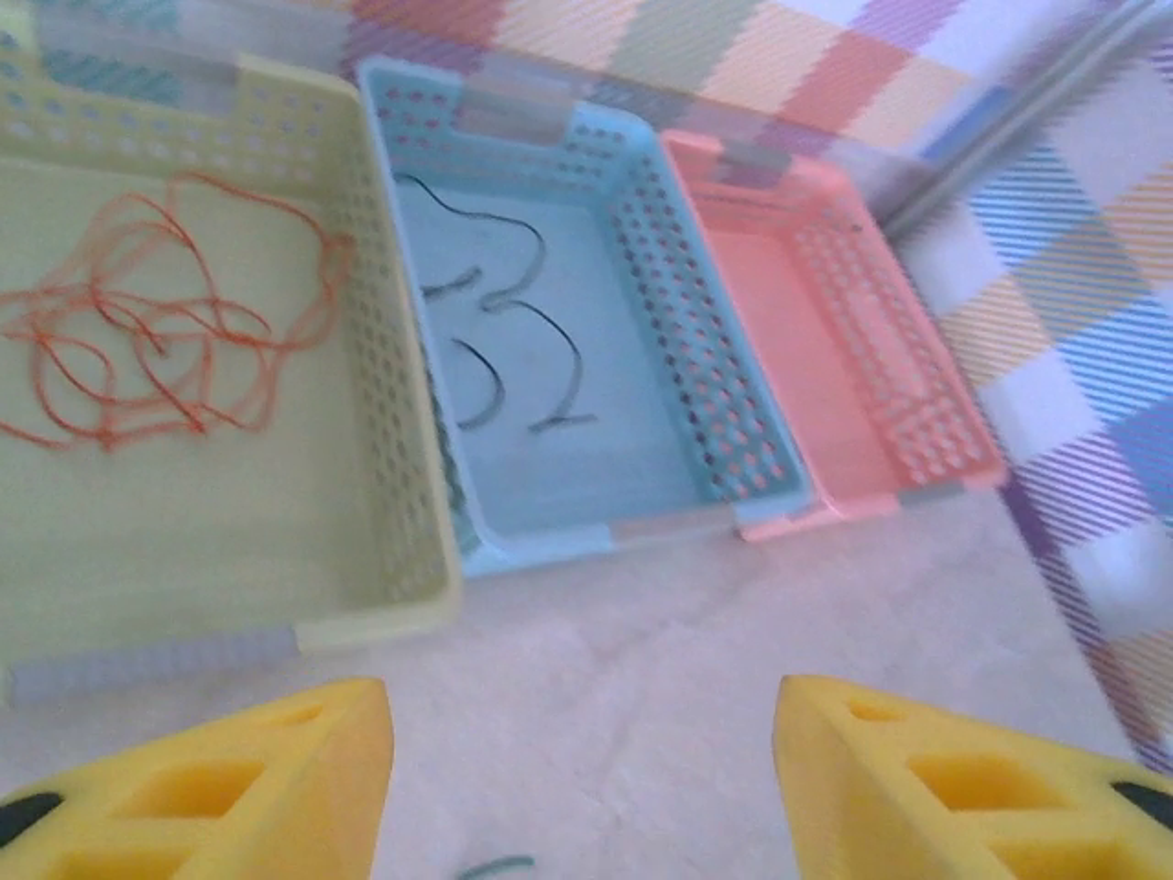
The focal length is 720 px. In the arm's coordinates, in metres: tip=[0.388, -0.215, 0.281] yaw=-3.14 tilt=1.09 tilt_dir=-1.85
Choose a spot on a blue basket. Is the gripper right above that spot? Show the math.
Blue basket: at (609, 411)
Spot straight below the gripper: (272, 838)
Error right in the picture ~ 0.156 m
Error up in the picture ~ 0.249 m
Picture right, in the arm's axes = (cos(yaw), sin(yaw)) = (cos(-3.14), sin(-3.14)) = (-1.000, -0.002)
Picture up, in the arm's axes = (-sin(yaw), cos(yaw)) = (0.002, -1.000)
Move = error right * picture right + error up * picture up = 0.156 * (-1.000, -0.002) + 0.249 * (0.002, -1.000) = (-0.156, -0.249) m
Goal = tip + move = (0.388, -0.215) + (-0.156, -0.249) = (0.232, -0.464) m
Length of the move = sqrt((-0.156)**2 + (-0.249)**2) = 0.294 m
Lined up (within 0.02 m)? 0.294 >= 0.02, so no
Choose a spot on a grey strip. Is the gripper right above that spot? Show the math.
Grey strip: at (96, 670)
Spot straight below the gripper: (272, 838)
Error right in the picture ~ -0.071 m
Error up in the picture ~ 0.038 m
Picture right, in the arm's axes = (cos(yaw), sin(yaw)) = (cos(-3.14), sin(-3.14)) = (-1.000, -0.002)
Picture up, in the arm's axes = (-sin(yaw), cos(yaw)) = (0.002, -1.000)
Move = error right * picture right + error up * picture up = -0.071 * (-1.000, -0.002) + 0.038 * (0.002, -1.000) = (0.071, -0.038) m
Goal = tip + move = (0.388, -0.215) + (0.071, -0.038) = (0.459, -0.253) m
Length of the move = sqrt(0.071**2 + (-0.038)**2) = 0.081 m
Lined up (within 0.02 m)? 0.081 >= 0.02, so no
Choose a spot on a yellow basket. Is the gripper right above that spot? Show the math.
Yellow basket: at (312, 527)
Spot straight below the gripper: (272, 838)
Error right in the picture ~ -0.010 m (measured parallel to the ground, though from here the point appears right of the landing spot)
Error up in the picture ~ 0.132 m
Picture right, in the arm's axes = (cos(yaw), sin(yaw)) = (cos(-3.14), sin(-3.14)) = (-1.000, -0.002)
Picture up, in the arm's axes = (-sin(yaw), cos(yaw)) = (0.002, -1.000)
Move = error right * picture right + error up * picture up = -0.010 * (-1.000, -0.002) + 0.132 * (0.002, -1.000) = (0.010, -0.132) m
Goal = tip + move = (0.388, -0.215) + (0.010, -0.132) = (0.398, -0.347) m
Length of the move = sqrt(0.010**2 + (-0.132)**2) = 0.132 m
Lined up (within 0.02 m)? 0.132 >= 0.02, so no
